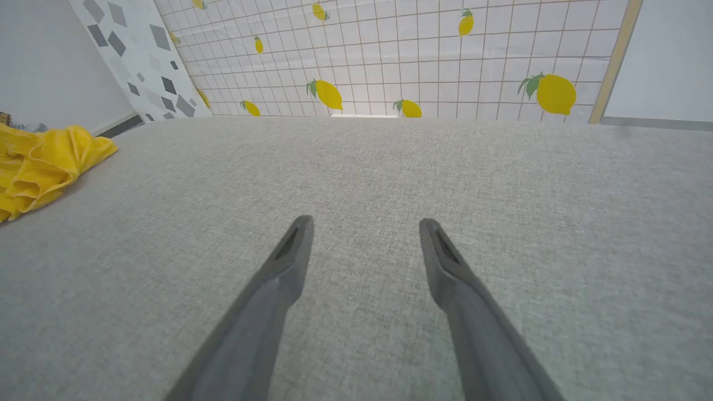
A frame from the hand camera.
1. Now find how far the spot at pixel (355, 56) is from the spot at pixel (452, 215). (Unit: inches)
Around 28.4 inches
2. How far does the camera sit from the spot at pixel (661, 269), in inches?
Around 4.0 inches
3. Is it the spot at pixel (452, 215) or the spot at pixel (355, 56) that's closer to the camera?
The spot at pixel (452, 215)
4. Give the depth of the spot at pixel (255, 107) relative to the camera. (Unit: inches)
Around 39.9 inches
5. How much farther from the camera is the spot at pixel (567, 19) than the spot at pixel (304, 170), in inches?
Around 12.4 inches
6. What depth would a depth sensor at the camera report for the spot at pixel (497, 42), in inches?
Around 23.4 inches
